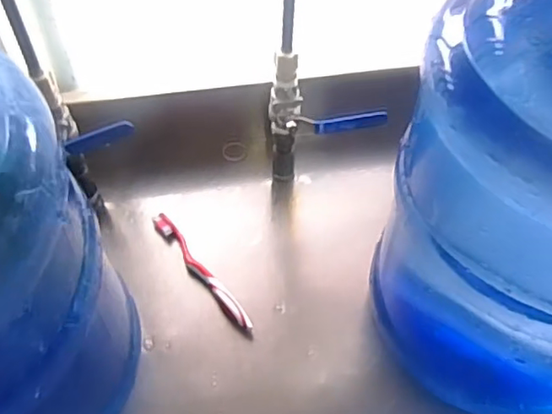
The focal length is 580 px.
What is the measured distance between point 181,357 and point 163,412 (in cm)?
5.8

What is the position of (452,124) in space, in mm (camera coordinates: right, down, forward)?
(105, -49, 345)

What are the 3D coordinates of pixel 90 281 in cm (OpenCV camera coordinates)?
(-12.9, 5.2, 40.3)

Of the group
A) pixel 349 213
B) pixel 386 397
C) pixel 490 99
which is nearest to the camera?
pixel 490 99

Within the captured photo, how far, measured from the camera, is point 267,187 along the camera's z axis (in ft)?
2.467

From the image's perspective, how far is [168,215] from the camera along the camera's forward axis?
0.711m

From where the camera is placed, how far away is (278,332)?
632 mm

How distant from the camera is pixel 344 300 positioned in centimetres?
66.0

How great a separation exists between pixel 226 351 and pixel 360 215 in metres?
0.236

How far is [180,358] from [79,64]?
1.422 ft

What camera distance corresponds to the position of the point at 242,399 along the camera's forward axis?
0.588 m

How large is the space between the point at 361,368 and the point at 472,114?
1.146ft

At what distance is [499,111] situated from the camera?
32.4cm

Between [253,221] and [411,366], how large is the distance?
0.258 meters

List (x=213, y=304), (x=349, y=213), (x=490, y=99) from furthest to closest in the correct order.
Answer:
(x=349, y=213)
(x=213, y=304)
(x=490, y=99)

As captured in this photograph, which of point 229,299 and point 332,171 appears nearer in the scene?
point 229,299

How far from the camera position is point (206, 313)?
25.31 inches

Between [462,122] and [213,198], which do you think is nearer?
[462,122]

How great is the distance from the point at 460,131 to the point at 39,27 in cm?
58.7

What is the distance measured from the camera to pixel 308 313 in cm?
64.8

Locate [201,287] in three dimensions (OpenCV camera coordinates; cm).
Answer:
(-8.5, 9.2, 66.0)

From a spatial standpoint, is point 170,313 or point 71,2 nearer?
point 170,313

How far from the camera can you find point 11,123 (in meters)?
0.322
